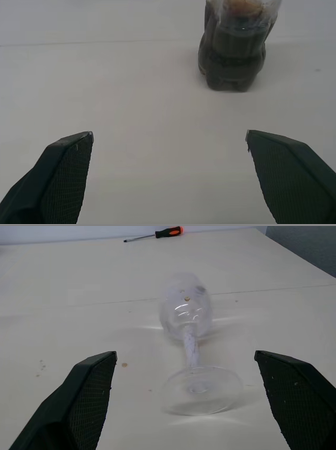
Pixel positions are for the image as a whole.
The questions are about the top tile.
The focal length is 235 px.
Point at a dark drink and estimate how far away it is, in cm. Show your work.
Position in the image: (231, 56)
Endpoints: (204, 25), (269, 34)
Size in the image = √((269 − 204)² + (34 − 25)²) = 66 px
True size ≈ 5.5 cm
Distance = focal length × true size ÷ size in the image = 235 × 5.5 ÷ 66 = 19.6 cm
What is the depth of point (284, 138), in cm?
8.2
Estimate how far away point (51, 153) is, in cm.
7.2
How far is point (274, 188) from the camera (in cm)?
8.1
